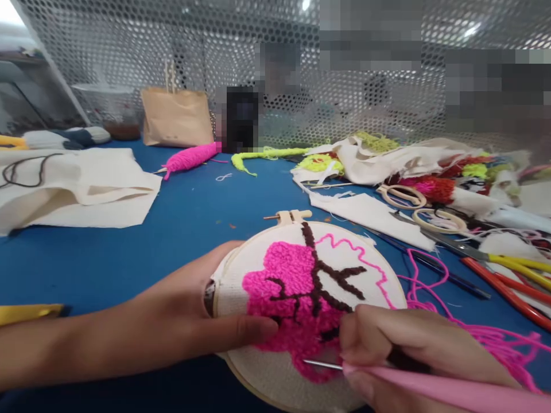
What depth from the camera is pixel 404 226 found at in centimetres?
29.8

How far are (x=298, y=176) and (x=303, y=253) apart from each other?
26.6 centimetres

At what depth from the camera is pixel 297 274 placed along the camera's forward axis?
5.62 inches

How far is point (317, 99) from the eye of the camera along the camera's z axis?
2.015 metres

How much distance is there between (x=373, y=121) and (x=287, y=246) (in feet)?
10.185

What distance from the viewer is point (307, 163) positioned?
396mm

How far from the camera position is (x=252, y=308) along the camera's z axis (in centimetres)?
12.1

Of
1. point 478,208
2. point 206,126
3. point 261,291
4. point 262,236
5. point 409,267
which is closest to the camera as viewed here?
point 261,291

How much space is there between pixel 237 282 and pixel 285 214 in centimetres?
8.2

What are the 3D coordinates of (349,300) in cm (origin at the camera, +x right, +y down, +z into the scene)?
(5.8, 9.9, 14.9)

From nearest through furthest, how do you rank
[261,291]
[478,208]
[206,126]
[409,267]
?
[261,291]
[409,267]
[478,208]
[206,126]

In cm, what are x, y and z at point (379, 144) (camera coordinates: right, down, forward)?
(23.4, -18.4, 44.5)

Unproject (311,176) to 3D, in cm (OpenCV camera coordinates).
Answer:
(7.1, -7.9, 37.9)

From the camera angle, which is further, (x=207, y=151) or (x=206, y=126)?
(x=206, y=126)

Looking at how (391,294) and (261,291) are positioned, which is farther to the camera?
(391,294)

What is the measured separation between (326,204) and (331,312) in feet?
0.690

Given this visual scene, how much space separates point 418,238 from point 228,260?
282 millimetres

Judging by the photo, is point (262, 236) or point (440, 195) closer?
point (262, 236)

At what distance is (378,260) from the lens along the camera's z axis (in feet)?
0.577

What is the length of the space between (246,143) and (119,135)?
0.283 metres

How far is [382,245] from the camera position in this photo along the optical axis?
26.2cm

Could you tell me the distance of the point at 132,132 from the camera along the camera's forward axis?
1.269 feet

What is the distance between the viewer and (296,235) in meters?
0.156
